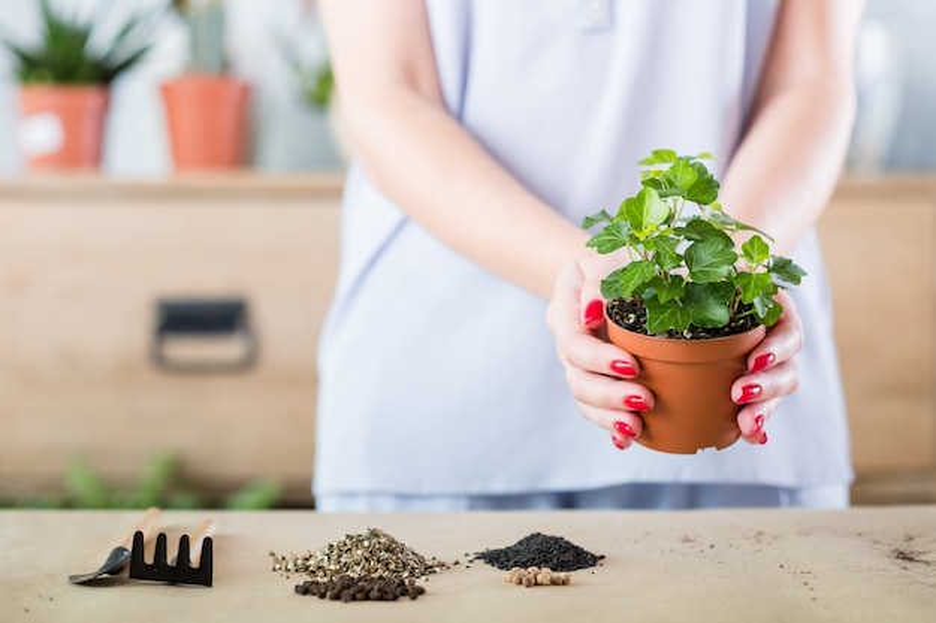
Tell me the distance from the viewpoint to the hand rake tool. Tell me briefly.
Estimated at 4 ft.
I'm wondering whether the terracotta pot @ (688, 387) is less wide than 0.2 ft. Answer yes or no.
No
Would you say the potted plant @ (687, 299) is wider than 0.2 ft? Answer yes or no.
Yes
